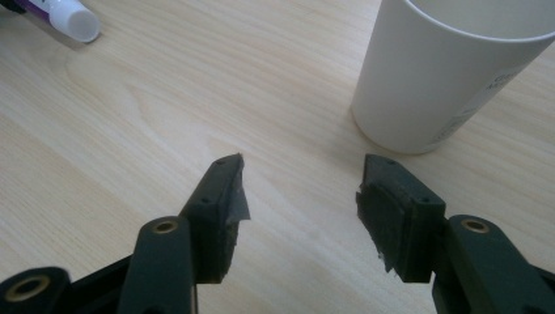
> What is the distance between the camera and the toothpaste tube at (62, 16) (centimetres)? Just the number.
22.5
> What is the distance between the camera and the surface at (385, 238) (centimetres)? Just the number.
8.2
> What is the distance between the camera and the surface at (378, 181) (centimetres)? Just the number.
8.9
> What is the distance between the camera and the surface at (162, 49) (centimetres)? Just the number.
24.0
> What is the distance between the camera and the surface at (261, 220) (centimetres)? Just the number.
16.9
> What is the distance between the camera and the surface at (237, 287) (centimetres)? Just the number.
15.4
